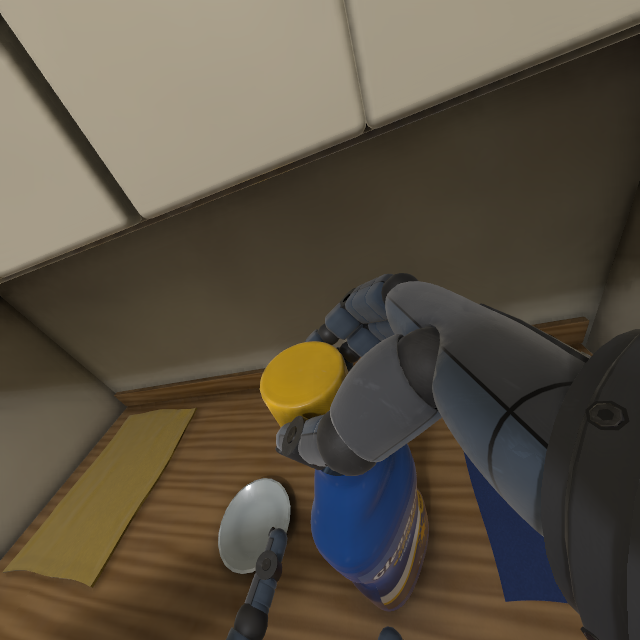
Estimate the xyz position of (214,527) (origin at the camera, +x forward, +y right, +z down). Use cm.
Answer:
(38.8, -16.0, 31.5)

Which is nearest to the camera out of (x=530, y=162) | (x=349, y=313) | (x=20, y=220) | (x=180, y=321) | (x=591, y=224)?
(x=20, y=220)

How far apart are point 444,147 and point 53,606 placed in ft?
2.71

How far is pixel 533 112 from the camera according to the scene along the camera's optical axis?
0.28 m

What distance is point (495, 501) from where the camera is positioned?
1.008ft

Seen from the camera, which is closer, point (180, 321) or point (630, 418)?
point (630, 418)

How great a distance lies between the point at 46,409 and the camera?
1.865 feet

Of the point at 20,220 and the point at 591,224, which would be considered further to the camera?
the point at 591,224

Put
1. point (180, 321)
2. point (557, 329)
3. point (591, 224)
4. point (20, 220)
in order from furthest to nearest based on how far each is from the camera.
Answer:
point (180, 321) → point (557, 329) → point (591, 224) → point (20, 220)

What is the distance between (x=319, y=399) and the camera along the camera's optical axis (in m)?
0.12

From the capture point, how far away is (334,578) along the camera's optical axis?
0.30 metres

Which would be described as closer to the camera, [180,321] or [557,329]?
[557,329]

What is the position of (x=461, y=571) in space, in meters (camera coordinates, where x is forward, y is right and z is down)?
(0.272, 0.151, 0.268)

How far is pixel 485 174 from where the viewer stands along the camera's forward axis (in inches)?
12.51

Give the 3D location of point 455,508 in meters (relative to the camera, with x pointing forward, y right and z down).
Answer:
(0.315, 0.167, 0.232)

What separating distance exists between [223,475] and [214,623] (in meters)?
0.18

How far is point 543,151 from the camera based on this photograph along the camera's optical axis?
0.979ft

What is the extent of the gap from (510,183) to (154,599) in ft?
2.33

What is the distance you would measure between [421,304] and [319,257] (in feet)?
1.11

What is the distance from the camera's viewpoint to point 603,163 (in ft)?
0.98

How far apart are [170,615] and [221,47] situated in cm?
53.0

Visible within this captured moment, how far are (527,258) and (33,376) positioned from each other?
3.186 feet

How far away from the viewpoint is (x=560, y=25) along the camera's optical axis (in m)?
0.04
